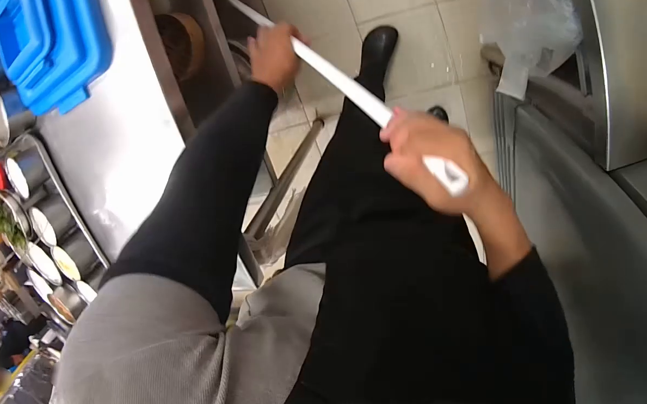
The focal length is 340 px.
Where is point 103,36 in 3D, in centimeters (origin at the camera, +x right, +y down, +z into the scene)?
(-31.4, -23.0, 35.9)

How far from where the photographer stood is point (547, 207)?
0.58 m

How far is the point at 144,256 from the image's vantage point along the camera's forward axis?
8.48 inches

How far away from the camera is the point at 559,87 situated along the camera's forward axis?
19.27 inches

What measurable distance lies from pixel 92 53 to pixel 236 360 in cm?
46.0

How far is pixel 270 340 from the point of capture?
19.3cm

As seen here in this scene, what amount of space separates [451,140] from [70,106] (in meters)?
0.59

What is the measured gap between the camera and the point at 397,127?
0.32 m

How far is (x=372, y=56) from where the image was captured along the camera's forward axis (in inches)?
42.34

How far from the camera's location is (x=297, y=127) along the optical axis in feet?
4.38

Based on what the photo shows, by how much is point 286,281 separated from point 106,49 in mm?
407

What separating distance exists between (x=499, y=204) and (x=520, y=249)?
0.184 feet

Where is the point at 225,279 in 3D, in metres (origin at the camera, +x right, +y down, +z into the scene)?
(-0.074, 0.060, 0.245)

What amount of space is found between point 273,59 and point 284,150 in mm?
884

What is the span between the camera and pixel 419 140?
299 millimetres

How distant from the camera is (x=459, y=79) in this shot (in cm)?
112.0

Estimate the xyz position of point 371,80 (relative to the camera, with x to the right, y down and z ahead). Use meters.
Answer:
(0.170, -0.413, 1.095)
